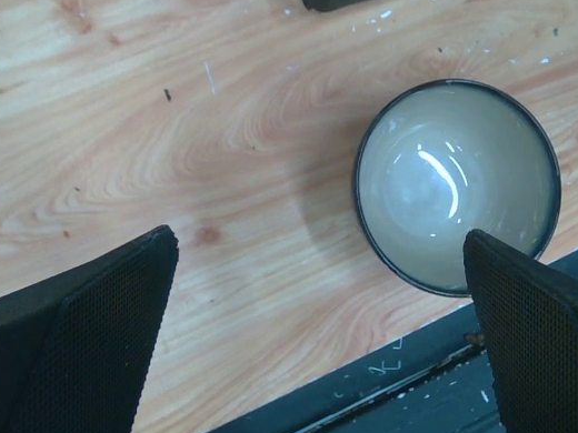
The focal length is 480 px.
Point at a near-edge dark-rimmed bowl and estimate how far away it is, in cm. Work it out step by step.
Pixel: (448, 116)
Endpoints: (365, 233), (545, 132)
Apparent size = √((545 − 365)² + (233 − 132)²) = 206 px
Real size ≈ 12.1 cm
Distance = focal length × real size / apparent size = 480 × 12.1 / 206 = 28.2 cm
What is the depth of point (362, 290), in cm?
32.5
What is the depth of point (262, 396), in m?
0.310
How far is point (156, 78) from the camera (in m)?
0.315
